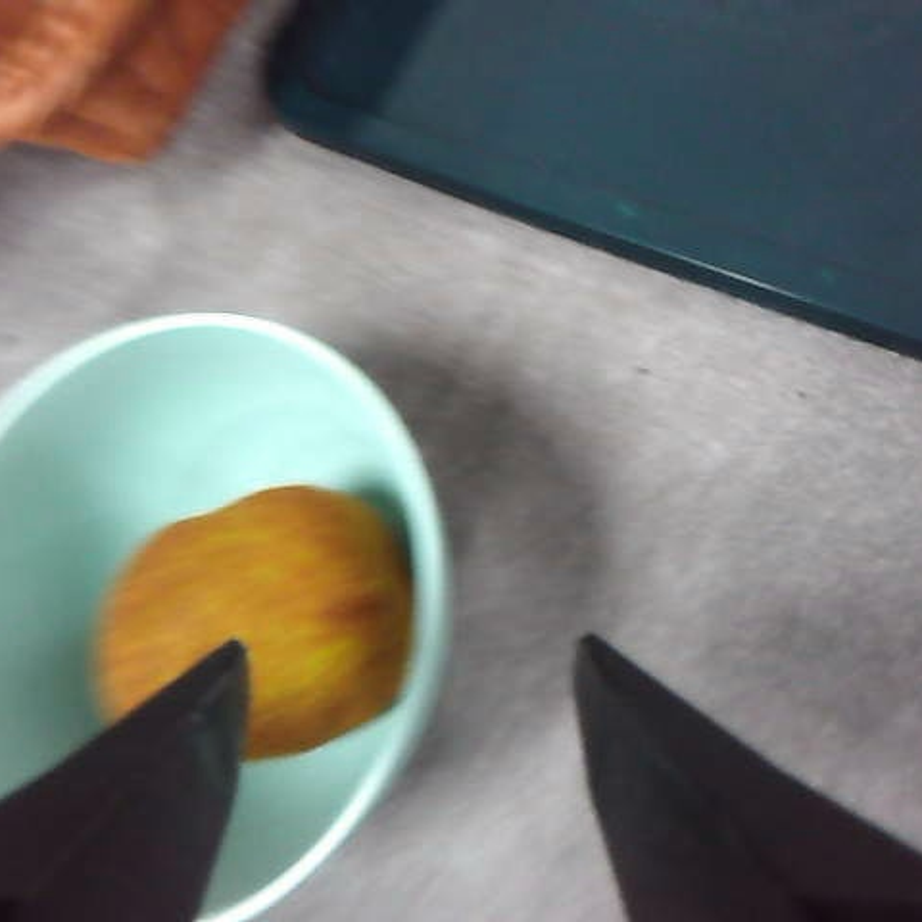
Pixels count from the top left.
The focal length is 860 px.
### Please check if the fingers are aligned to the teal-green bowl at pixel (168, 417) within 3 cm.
no

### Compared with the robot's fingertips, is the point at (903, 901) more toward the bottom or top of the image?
bottom

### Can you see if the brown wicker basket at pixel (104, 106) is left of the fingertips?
yes

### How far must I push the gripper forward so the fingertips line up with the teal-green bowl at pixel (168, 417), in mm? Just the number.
89

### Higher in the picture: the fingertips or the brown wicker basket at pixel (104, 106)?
the brown wicker basket at pixel (104, 106)

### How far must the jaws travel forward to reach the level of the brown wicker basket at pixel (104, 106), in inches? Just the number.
6.2

